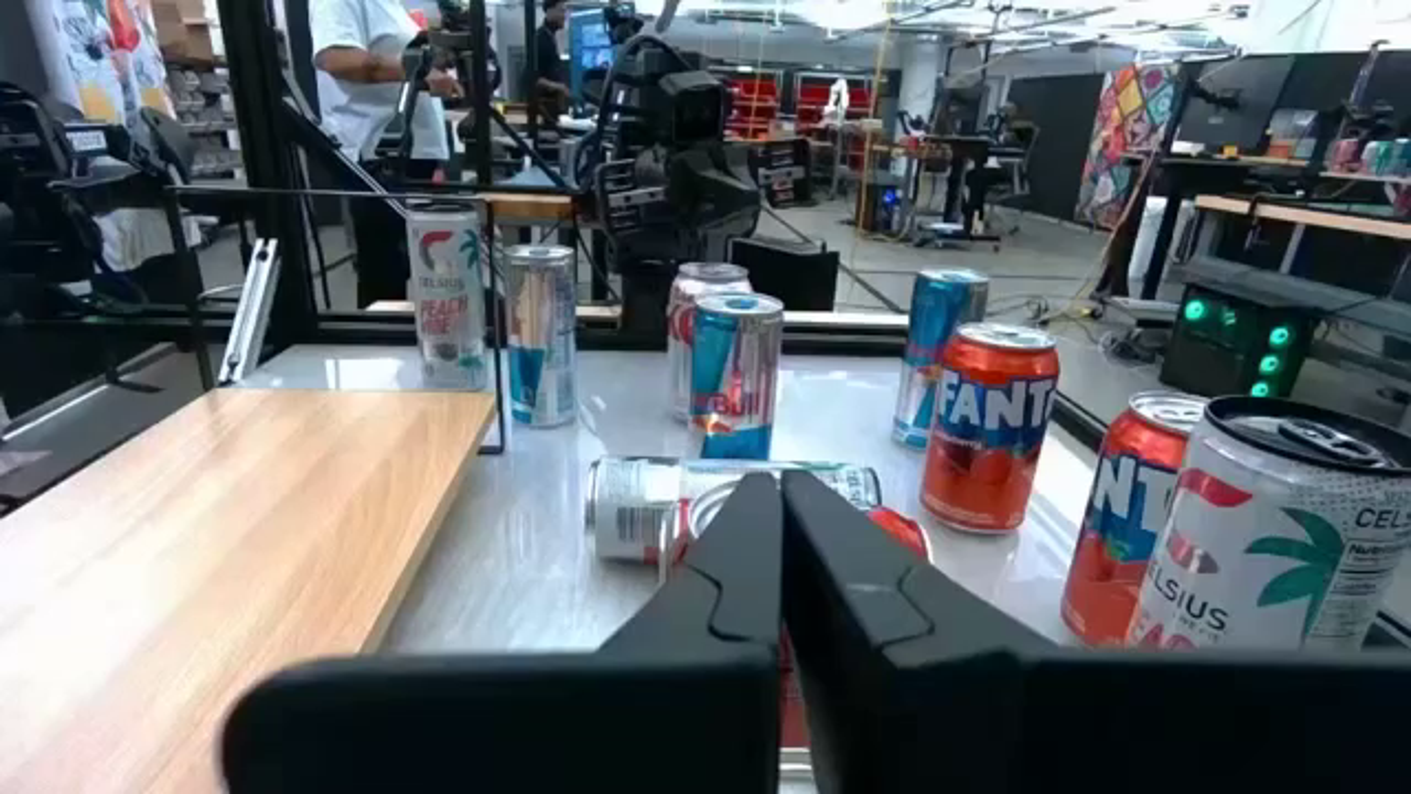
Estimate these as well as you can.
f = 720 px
Width of the red Fanta can at (x=997, y=387) please.
=> I'd say 60 millimetres.
To grasp the pale can at (x=444, y=228), what opening width is needed?
=> Something like 43 millimetres.
what length is the pale can at (x=444, y=228)
=> Looks like 117 millimetres.
What would a ruler say the red Fanta can at (x=997, y=387) is, lengthwise?
=> I'd put the red Fanta can at (x=997, y=387) at 126 millimetres.
Does the pale can at (x=444, y=228) or the silver can at (x=541, y=263) sit farther from the camera?
=> That's the silver can.
